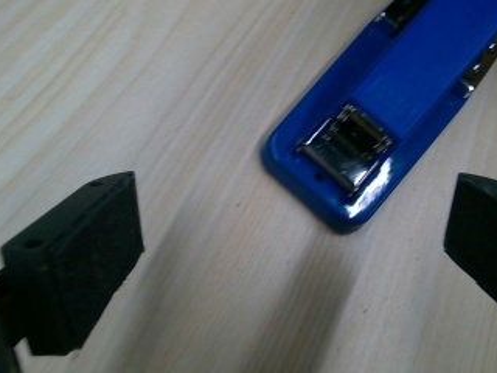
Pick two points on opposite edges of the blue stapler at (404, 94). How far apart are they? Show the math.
Physical span: about 5.3 cm
Opposite edges: (348, 47), (443, 126)
Apparent span = sqrt((443 - 348)^2 + (126 - 47)^2) = 124 px
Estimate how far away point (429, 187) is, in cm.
14.4
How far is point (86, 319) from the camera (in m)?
0.066
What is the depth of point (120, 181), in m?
0.083
